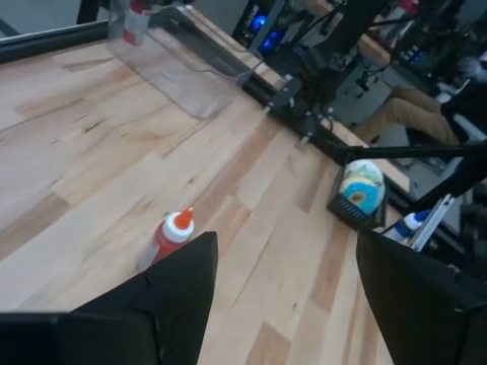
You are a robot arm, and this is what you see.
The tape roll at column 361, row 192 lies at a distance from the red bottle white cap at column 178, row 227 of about 39.5 cm.
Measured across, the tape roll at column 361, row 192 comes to 5.1 cm.
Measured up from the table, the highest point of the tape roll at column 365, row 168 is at 7.6 cm.
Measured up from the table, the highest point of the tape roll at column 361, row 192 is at 7.9 cm.
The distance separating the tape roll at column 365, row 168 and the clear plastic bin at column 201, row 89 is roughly 36.7 cm.
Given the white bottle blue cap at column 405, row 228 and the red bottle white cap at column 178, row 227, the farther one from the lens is the white bottle blue cap.
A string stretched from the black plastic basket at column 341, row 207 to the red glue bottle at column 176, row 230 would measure 37.7 cm.
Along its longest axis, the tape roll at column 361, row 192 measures 7.9 cm.
